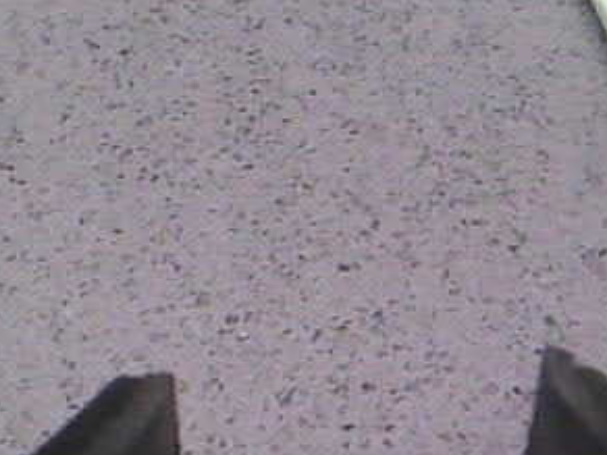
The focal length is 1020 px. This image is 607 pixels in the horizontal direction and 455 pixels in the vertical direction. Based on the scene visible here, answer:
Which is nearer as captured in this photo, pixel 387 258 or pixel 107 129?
pixel 387 258

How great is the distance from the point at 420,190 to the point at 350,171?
0.02 metres

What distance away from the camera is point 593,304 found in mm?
254

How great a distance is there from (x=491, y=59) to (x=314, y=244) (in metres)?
0.08

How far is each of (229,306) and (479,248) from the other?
0.07 meters

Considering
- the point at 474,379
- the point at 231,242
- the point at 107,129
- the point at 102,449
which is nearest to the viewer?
the point at 102,449

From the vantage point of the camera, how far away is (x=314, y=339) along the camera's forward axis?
0.25 m

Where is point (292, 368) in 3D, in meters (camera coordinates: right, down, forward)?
(-0.003, 0.034, 0.247)

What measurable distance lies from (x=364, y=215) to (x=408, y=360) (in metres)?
0.04

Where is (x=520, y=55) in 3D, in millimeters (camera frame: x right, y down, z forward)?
(65, -51, 302)

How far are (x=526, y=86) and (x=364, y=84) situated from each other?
0.05 metres

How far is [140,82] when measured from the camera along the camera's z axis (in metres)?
0.30

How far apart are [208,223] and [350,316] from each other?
0.05 meters

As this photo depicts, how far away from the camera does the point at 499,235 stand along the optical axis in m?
0.27

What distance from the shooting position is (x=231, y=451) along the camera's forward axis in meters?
0.24

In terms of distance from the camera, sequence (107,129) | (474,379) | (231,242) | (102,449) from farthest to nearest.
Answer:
(107,129), (231,242), (474,379), (102,449)

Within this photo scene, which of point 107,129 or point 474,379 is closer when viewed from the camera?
point 474,379

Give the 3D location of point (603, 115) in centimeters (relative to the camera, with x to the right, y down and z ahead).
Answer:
(8.6, -3.2, 28.8)

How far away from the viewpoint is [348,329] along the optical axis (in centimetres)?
25.3

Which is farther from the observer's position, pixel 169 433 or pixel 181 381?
pixel 181 381

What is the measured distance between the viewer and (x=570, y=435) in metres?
0.10

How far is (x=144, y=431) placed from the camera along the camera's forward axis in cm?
10.0

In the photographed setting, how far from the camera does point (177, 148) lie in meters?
0.29
